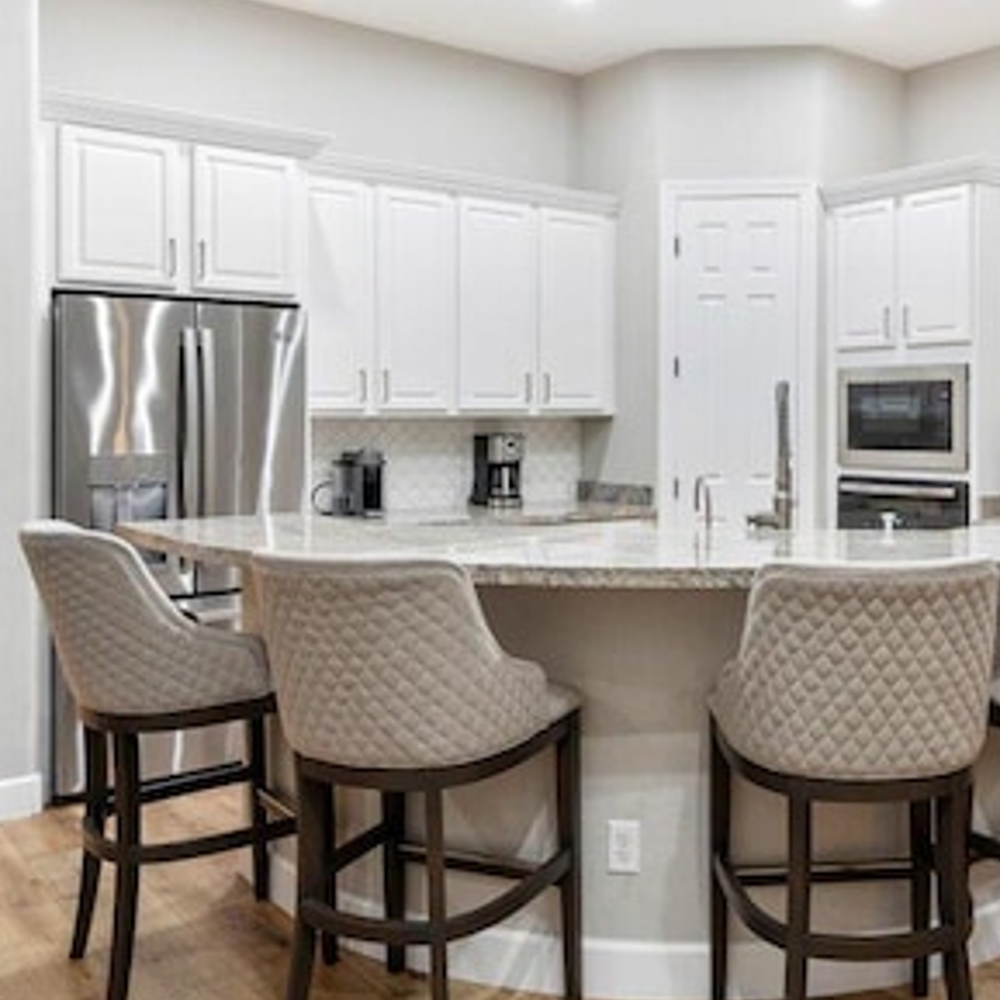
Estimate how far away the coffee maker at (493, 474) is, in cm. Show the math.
Opposite edges: (498, 431), (497, 508)
Real span: about 38.7 cm
Span in the image = sqrt((498 - 497)^2 + (508 - 431)^2) = 77 px
Focal length: about 1200 px
Distance = focal length * real span / span in the image = 1200 * 38.7 / 77 = 603.1 cm
